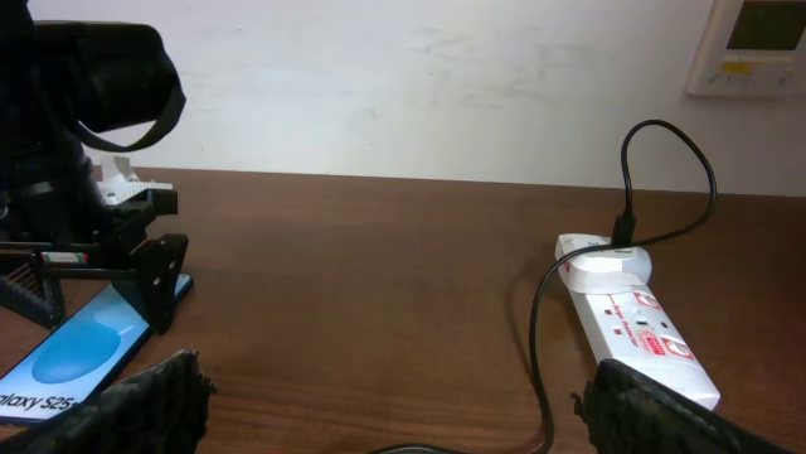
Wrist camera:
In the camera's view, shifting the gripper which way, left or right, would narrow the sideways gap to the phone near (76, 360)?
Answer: left
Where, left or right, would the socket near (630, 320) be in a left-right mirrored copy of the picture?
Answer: left
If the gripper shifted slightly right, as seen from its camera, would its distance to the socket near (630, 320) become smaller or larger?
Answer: smaller
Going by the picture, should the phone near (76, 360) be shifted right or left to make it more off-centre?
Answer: left
